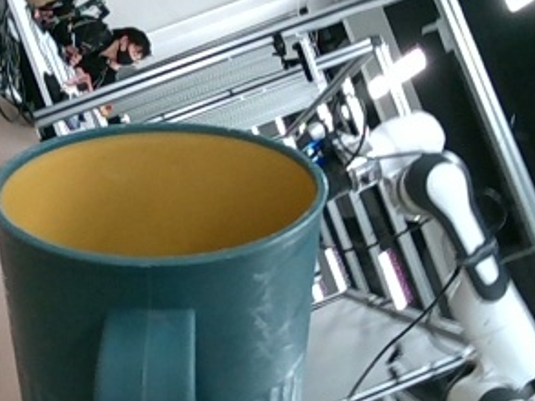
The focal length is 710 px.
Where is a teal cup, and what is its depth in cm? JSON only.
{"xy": [194, 214], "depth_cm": 19.6}
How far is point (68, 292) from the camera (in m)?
0.133
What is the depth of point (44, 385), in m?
0.149
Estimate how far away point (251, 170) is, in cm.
18.7
